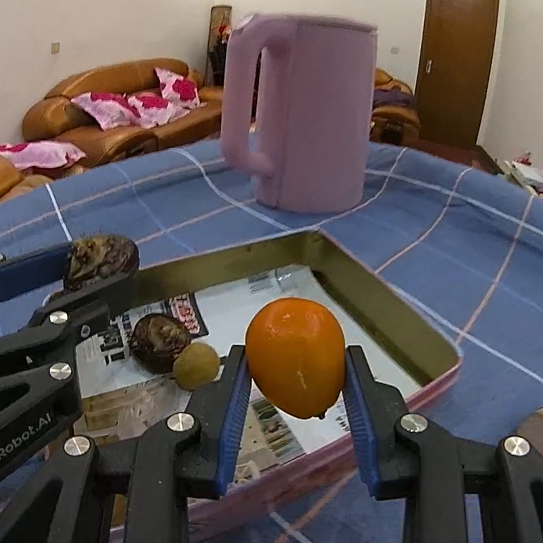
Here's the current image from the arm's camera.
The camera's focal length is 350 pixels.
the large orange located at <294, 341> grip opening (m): 0.03
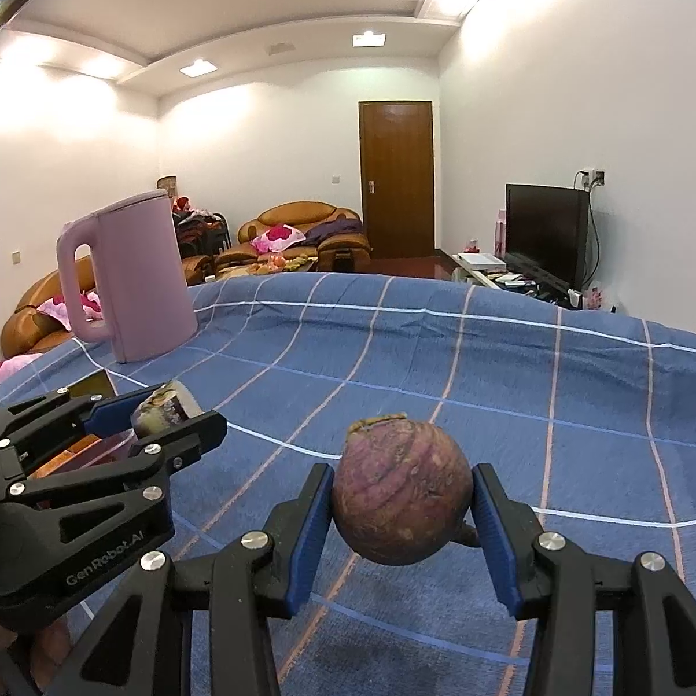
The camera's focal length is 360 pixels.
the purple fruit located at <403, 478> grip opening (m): 0.04
